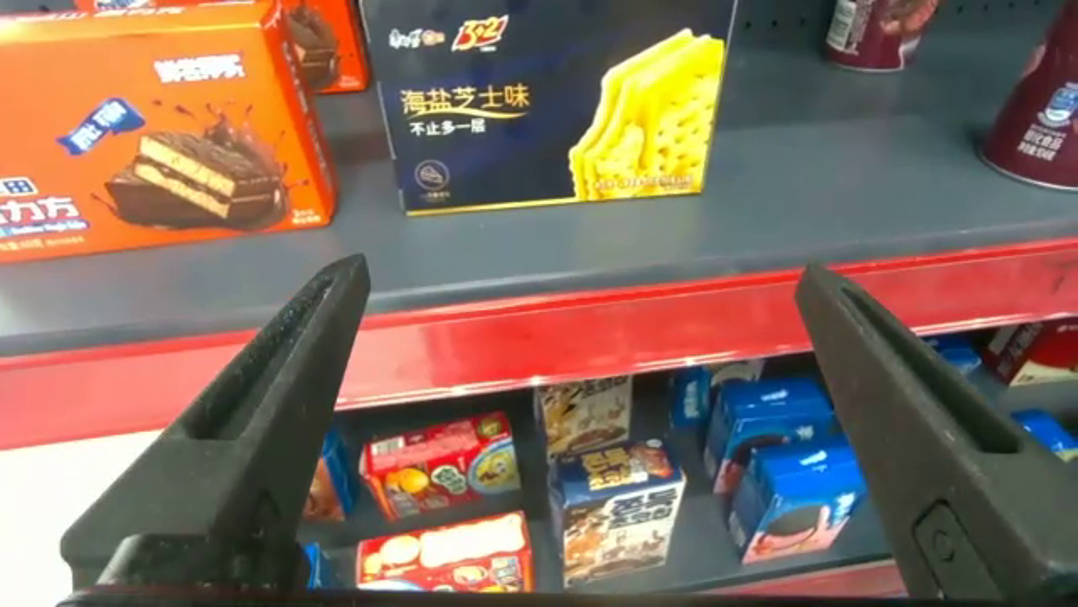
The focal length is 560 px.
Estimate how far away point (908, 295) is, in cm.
27.4
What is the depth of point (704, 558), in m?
0.543
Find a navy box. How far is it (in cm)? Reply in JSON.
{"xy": [548, 91], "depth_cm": 25.6}
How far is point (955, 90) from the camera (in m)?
0.425
